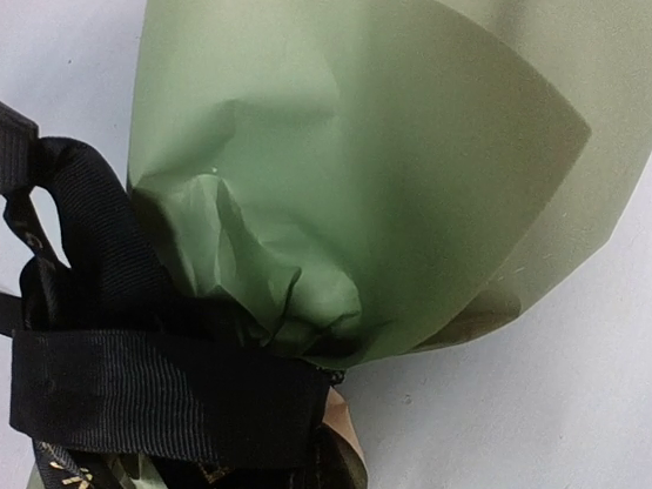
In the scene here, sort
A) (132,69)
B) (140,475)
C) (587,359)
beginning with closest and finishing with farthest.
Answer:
(140,475)
(587,359)
(132,69)

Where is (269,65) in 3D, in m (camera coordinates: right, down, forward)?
(-0.010, -0.032, 0.067)

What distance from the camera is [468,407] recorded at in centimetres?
13.5

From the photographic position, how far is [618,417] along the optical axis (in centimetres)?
12.0

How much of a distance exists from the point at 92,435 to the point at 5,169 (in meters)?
0.066

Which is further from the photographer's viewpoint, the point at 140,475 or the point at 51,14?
the point at 51,14

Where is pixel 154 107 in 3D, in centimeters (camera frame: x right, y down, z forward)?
(-3.9, -3.1, 8.3)

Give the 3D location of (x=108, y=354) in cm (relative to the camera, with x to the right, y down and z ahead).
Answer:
(-4.0, 2.0, 6.5)

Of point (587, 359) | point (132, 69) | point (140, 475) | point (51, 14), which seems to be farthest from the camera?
point (51, 14)

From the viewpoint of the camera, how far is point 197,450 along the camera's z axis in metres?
0.063

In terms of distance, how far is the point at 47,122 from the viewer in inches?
8.55

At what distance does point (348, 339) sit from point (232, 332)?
0.101 feet

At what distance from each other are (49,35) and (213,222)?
30.0 centimetres

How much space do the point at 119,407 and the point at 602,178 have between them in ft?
0.567

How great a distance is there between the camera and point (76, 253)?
83 mm

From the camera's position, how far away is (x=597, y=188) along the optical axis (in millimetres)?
134

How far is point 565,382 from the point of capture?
0.129 meters

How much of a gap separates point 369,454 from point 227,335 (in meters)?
0.082

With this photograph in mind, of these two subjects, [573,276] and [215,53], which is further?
[573,276]

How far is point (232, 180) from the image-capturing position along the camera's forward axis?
0.300 ft

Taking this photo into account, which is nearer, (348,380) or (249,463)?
(249,463)

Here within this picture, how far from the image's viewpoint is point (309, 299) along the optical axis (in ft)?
0.338

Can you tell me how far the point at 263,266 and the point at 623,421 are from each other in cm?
14.9
